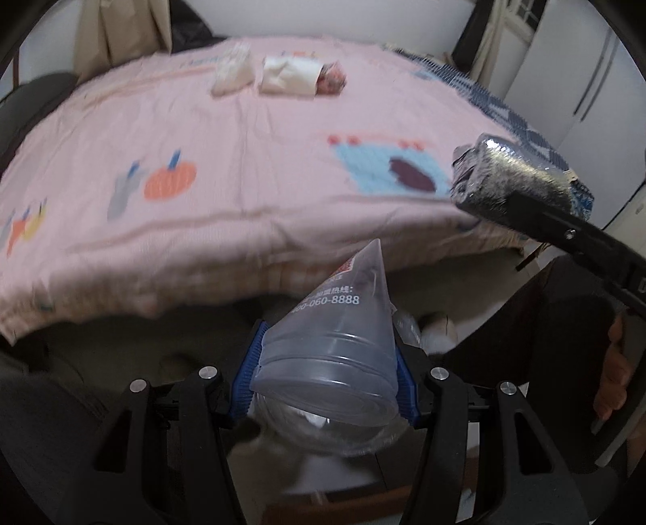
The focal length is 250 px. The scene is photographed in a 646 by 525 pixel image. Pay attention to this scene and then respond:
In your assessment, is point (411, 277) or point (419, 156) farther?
point (411, 277)

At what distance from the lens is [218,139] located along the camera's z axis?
19.8 centimetres

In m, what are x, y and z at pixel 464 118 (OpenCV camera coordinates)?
(0.277, -0.280, 0.364)

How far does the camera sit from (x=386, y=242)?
0.592 ft

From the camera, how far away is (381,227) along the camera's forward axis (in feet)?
0.567

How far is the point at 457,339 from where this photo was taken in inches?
20.44

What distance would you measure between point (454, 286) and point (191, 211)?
687 millimetres

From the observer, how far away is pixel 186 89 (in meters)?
0.271

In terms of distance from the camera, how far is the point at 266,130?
0.700ft

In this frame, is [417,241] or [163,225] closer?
[163,225]

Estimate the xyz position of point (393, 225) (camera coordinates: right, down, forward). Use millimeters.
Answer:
(53, -28, 176)

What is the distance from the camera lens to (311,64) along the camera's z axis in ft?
0.787

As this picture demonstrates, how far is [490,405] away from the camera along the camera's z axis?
0.057 meters

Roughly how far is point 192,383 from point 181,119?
11.12 inches

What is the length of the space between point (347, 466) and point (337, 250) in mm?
481

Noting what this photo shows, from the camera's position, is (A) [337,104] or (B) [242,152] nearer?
(B) [242,152]

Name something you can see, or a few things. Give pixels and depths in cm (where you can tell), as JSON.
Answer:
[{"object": "clear trash bag", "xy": [343, 436]}, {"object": "white wad", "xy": [234, 72], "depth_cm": 23.3}, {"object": "crumpled pink wrapper", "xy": [333, 80], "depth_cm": 26.0}, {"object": "paper bag", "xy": [290, 74], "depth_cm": 24.0}, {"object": "crushed clear plastic cup", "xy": [335, 339]}]

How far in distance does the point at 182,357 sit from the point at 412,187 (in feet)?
1.606
